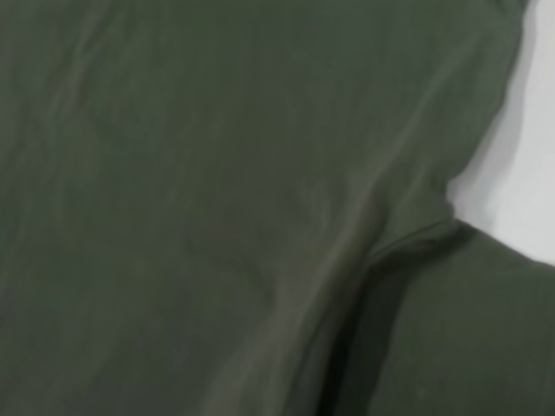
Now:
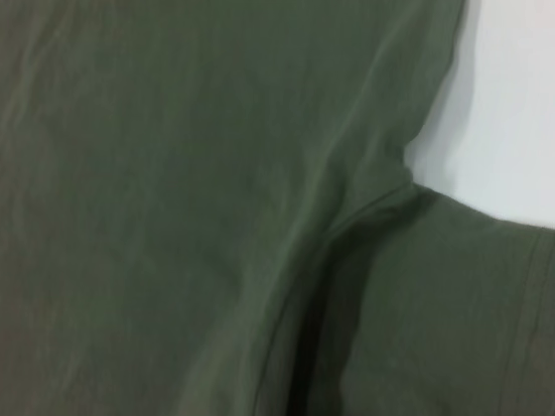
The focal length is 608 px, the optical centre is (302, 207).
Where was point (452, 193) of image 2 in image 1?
[491, 230]
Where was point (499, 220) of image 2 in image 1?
[534, 260]
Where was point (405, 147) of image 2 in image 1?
[449, 182]
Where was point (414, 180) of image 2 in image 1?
[455, 215]
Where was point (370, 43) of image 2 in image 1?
[420, 76]
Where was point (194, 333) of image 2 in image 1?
[224, 342]
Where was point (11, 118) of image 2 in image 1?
[57, 110]
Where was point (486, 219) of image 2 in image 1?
[524, 261]
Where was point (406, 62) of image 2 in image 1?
[455, 99]
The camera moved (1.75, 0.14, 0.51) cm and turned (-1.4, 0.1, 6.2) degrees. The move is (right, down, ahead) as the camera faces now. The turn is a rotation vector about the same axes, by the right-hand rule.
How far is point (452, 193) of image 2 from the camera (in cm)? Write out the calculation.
Same point in image 1: (491, 230)
Lens distortion: small
Without the rotation = (491, 230) rotated by (1.4, -0.1, -6.2) degrees = (490, 195)
Parallax in x = 490 - 452 = 38 px
Pixels from centre = 490 - 302 = 188 px
Depth = (focal length * move right - pixels from centre * move ahead) / parallax = (608 * 1.75 - 188 * 0.51) / 38 = (1064 - 95.88) / 38 = 968.12 / 38 = 25.5 cm
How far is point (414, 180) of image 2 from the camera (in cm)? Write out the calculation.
Same point in image 1: (455, 215)
Lens distortion: small
Without the rotation = (455, 215) rotated by (1.4, -0.1, -6.2) degrees = (453, 184)
Parallax in x = 453 - 414 = 39 px
Pixels from centre = 453 - 302 = 151 px
Depth = (focal length * move right - pixels from centre * move ahead) / parallax = (608 * 1.75 - 151 * 0.51) / 39 = (1064 - 77.01) / 39 = 986.99 / 39 = 25.3 cm
